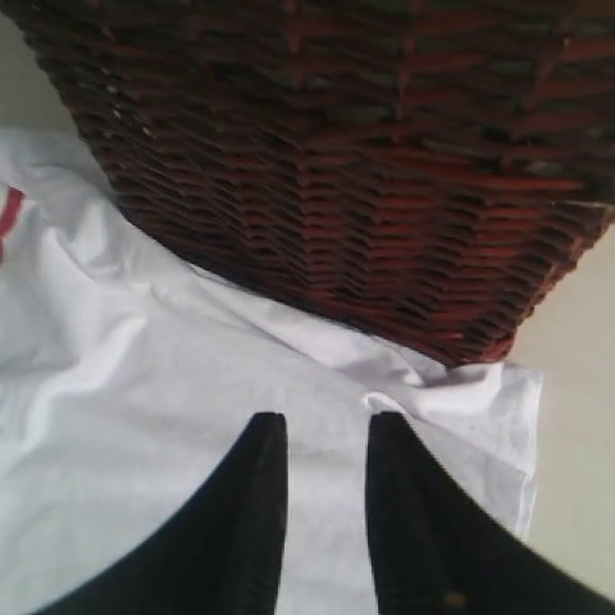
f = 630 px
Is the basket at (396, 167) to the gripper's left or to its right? Right, judging by the image.
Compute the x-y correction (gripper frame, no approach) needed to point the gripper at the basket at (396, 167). Move 29 mm right and 30 mm up.
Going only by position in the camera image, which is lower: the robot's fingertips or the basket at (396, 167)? The robot's fingertips are lower in the camera image.
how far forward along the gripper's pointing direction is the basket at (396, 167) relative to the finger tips Close to 145 mm.
